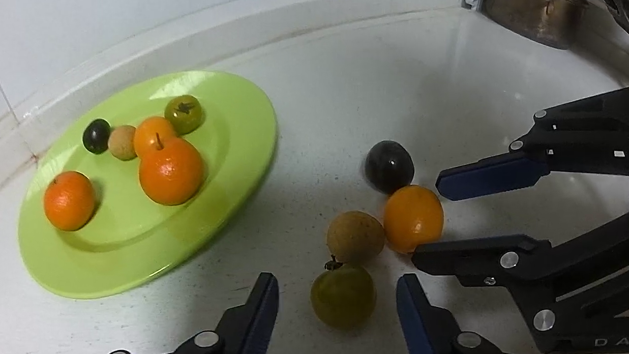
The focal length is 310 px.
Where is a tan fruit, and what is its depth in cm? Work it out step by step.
Location: (355, 238)
Edge pixels: (326, 238), (385, 238)
Size in the image = 385 − 326 = 59 px
Actual size ≈ 2.8 cm
Depth = focal length × actual size / size in the image = 310 × 2.8 / 59 = 14.7 cm
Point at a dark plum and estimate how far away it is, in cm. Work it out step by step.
Location: (390, 167)
Edge pixels: (365, 179), (410, 154)
Size in the image = √((410 − 365)² + (179 − 154)²) = 51 px
Actual size ≈ 3.0 cm
Depth = focal length × actual size / size in the image = 310 × 3.0 / 51 = 18.2 cm
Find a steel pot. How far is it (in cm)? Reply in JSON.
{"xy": [529, 4], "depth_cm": 36.3}
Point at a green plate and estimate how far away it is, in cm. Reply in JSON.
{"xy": [239, 182], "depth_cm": 16.4}
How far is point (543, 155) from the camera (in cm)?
11.8
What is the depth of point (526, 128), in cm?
23.4
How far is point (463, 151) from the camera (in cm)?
20.9
